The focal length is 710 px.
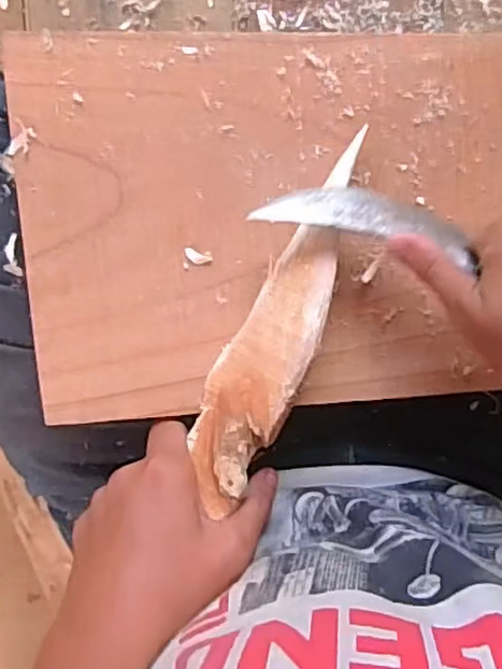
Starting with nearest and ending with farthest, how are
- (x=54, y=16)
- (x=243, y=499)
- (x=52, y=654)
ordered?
(x=52, y=654), (x=243, y=499), (x=54, y=16)

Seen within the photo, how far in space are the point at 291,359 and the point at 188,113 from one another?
14.1 centimetres

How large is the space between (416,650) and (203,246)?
22.4 centimetres

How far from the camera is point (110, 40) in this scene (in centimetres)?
36.2

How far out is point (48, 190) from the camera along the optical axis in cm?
37.7

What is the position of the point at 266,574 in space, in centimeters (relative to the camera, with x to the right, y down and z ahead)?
(0.8, 11.7, 34.5)

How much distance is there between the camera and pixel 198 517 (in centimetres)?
37.2

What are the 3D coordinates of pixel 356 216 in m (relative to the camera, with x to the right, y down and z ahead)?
(0.053, -0.060, 0.353)

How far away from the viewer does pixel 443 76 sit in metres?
0.378

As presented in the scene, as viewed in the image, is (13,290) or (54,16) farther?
(54,16)

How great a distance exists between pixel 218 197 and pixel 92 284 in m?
0.083

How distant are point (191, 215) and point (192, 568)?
18.3 cm

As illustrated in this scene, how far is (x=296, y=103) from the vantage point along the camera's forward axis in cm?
37.4

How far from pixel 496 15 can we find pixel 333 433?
400 mm

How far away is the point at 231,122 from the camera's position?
14.76 inches

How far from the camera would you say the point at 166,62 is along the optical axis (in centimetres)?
36.5

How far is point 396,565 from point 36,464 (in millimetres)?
247

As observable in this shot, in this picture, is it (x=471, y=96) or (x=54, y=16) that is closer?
(x=471, y=96)

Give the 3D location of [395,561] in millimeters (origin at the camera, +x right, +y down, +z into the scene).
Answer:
(70, 111, 342)

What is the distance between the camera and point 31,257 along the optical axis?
38.1 centimetres

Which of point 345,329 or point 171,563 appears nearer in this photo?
point 171,563

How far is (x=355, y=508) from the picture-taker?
1.229 feet

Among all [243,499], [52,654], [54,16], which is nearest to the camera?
[52,654]
